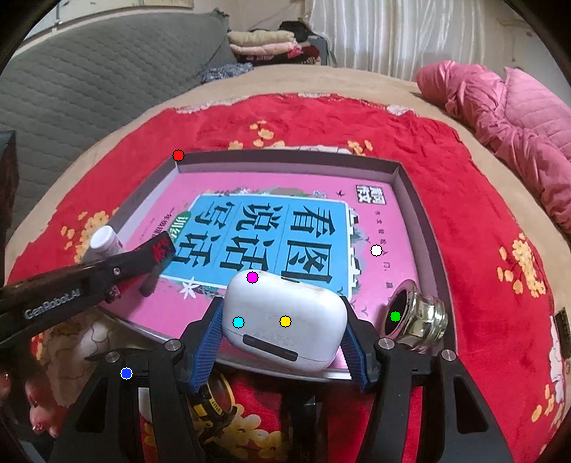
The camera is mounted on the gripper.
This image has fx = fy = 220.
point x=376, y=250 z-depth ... 18 centimetres
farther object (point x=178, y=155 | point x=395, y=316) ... Point x=178, y=155
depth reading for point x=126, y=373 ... 6 centimetres
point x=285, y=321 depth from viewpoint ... 9 centimetres
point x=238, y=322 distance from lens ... 10 centimetres
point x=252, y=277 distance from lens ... 10 centimetres
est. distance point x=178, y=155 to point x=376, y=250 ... 28 centimetres
